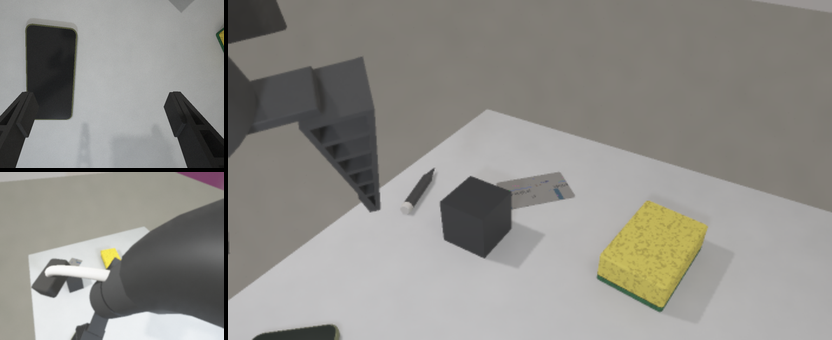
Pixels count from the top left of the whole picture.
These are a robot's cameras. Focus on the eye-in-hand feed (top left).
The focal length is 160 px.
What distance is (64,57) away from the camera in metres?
0.24

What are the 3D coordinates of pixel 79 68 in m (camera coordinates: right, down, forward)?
(-0.052, -0.025, 0.258)

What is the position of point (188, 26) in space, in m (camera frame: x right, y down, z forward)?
(0.128, -0.098, 0.280)

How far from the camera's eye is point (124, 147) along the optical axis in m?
0.33

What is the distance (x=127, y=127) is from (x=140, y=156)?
0.251 ft

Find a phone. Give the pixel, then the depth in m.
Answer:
(51,69), 0.240 m

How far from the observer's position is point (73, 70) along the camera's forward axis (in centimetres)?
24.8

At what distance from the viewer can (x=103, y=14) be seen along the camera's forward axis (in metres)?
0.24

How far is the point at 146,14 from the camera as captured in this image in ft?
0.84

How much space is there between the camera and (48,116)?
26.1 centimetres

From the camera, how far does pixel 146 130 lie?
1.065 ft

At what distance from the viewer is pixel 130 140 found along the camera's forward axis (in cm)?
32.3
